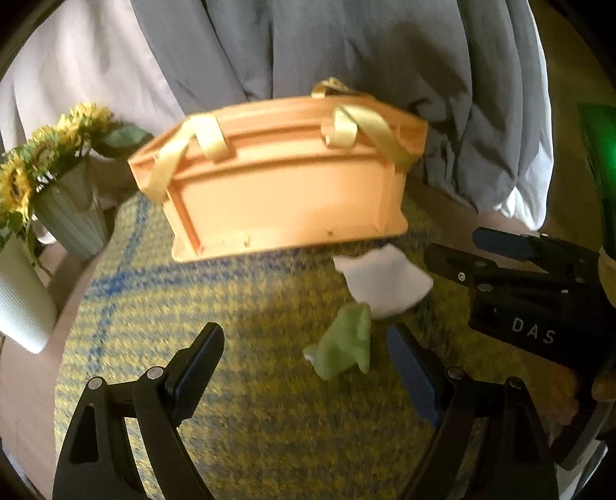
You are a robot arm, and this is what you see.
1. Determine whether the spot at (357, 219) is located at a distance greater than 200 millimetres from the camera.
Yes.
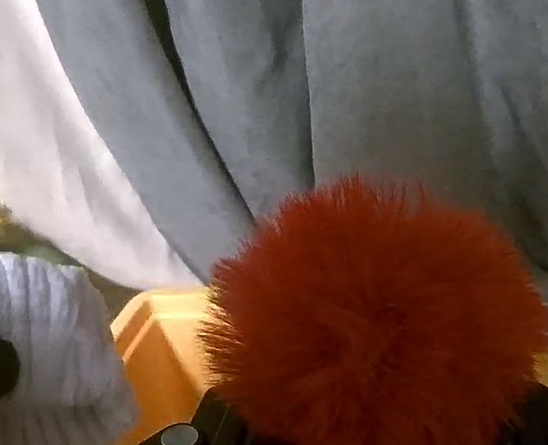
2. Determine whether the spot at (31, 149) is located at a distance greater than 700 millimetres from the camera.
No.
